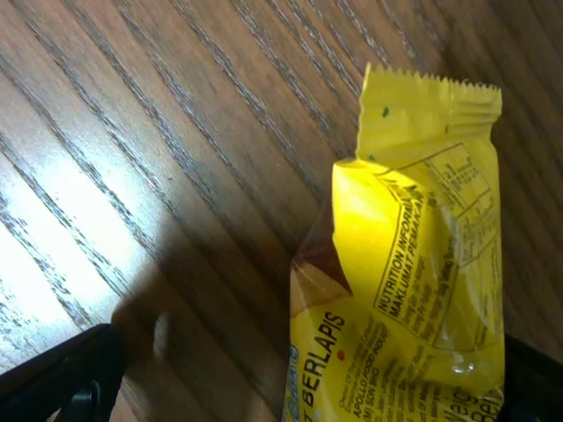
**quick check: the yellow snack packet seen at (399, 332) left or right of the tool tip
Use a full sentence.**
Relative to the gripper, the yellow snack packet seen at (399, 332) is on the right.

